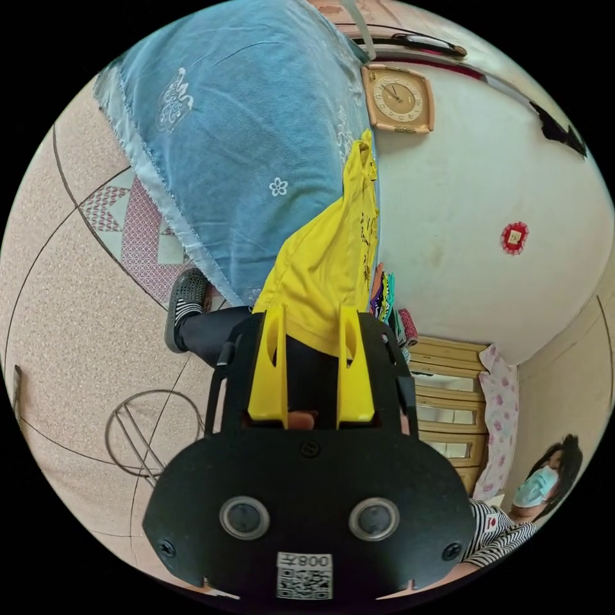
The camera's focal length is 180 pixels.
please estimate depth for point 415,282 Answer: 182.4 cm
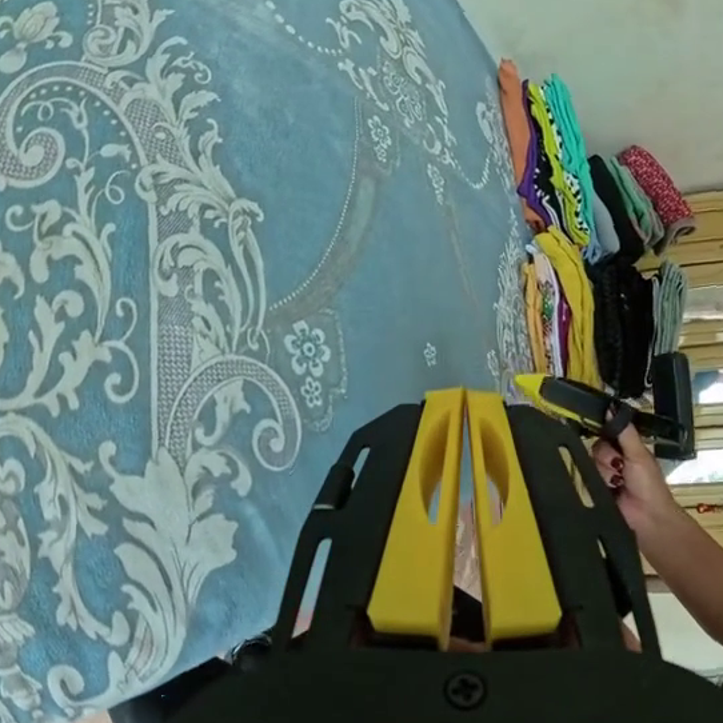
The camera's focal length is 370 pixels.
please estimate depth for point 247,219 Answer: 29.3 cm
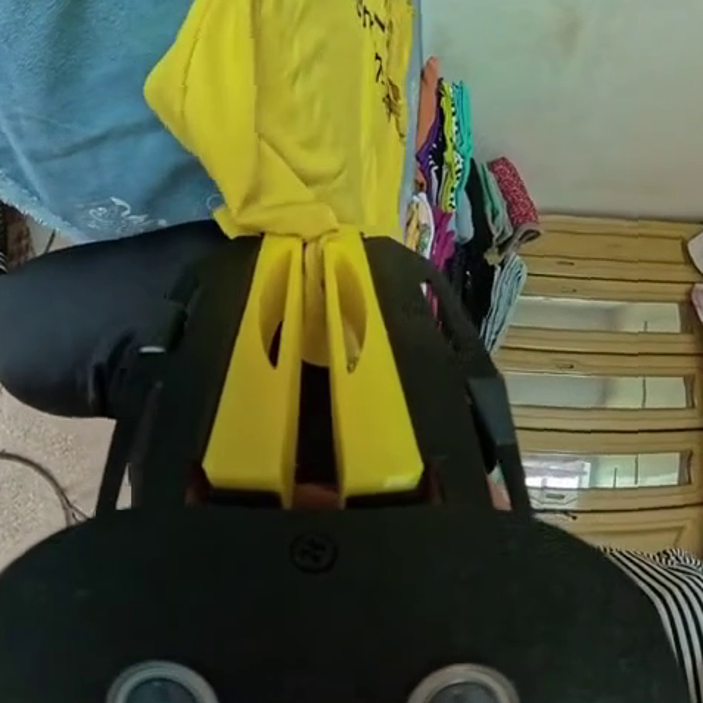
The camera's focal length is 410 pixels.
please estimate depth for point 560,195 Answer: 236.7 cm
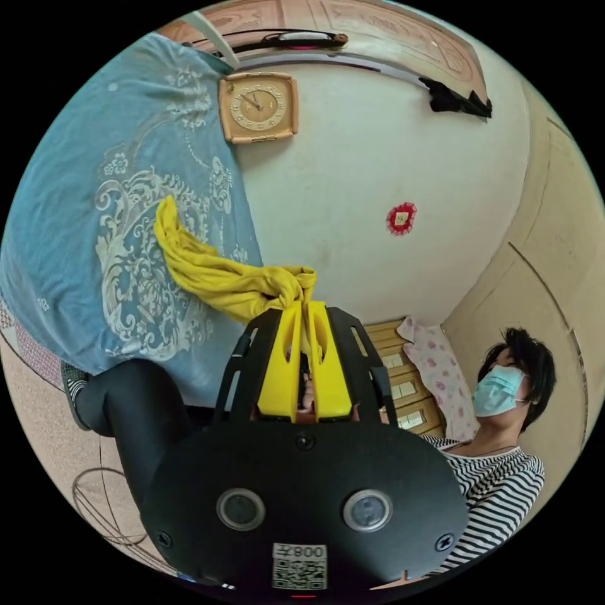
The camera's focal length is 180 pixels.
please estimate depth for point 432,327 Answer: 341.0 cm
